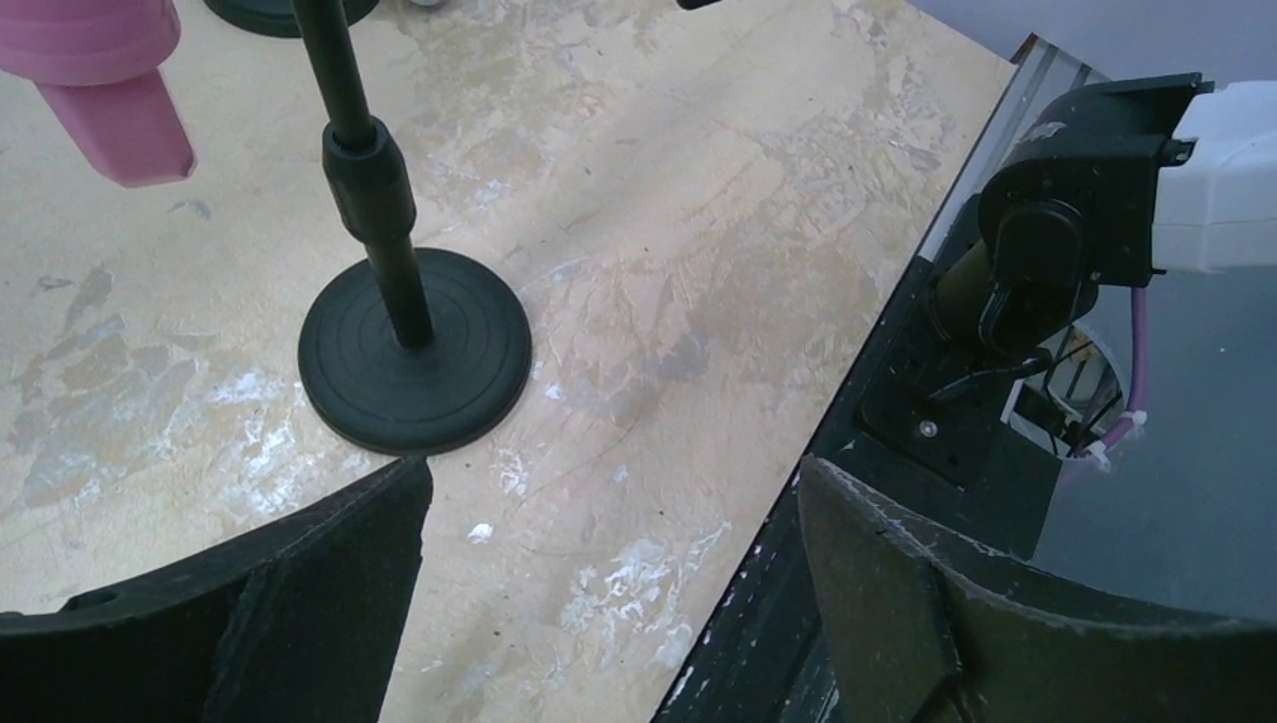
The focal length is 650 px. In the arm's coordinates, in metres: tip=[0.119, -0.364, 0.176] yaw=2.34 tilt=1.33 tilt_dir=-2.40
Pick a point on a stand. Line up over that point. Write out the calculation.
Stand: at (414, 350)
Spot straight below the gripper: (574, 587)
Gap right in the picture ~ -0.082 m
Gap up in the picture ~ 0.102 m
Picture right, in the arm's axes = (cos(yaw), sin(yaw)) = (cos(2.34), sin(2.34)) = (-0.696, 0.718)
Picture up, in the arm's axes = (-sin(yaw), cos(yaw)) = (-0.718, -0.696)
Move = gap right * picture right + gap up * picture up = -0.082 * (-0.696, 0.718) + 0.102 * (-0.718, -0.696) = (-0.016, -0.130) m
Goal = tip + move = (0.119, -0.364) + (-0.016, -0.130) = (0.103, -0.494) m
Distance to move = sqrt((-0.016)**2 + (-0.130)**2) = 0.131 m
Lined up to begin with (within 0.02 m)? 0.131 >= 0.02, so no
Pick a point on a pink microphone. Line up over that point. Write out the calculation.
Pink microphone: at (86, 45)
Spot straight below the gripper: (574, 587)
Gap right in the picture ~ -0.099 m
Gap up in the picture ~ 0.053 m
Picture right, in the arm's axes = (cos(yaw), sin(yaw)) = (cos(2.34), sin(2.34)) = (-0.696, 0.718)
Picture up, in the arm's axes = (-sin(yaw), cos(yaw)) = (-0.718, -0.696)
Move = gap right * picture right + gap up * picture up = -0.099 * (-0.696, 0.718) + 0.053 * (-0.718, -0.696) = (0.031, -0.108) m
Goal = tip + move = (0.119, -0.364) + (0.031, -0.108) = (0.150, -0.472) m
Distance to move = sqrt(0.031**2 + (-0.108)**2) = 0.112 m
Lined up to begin with (within 0.02 m)? 0.112 >= 0.02, so no
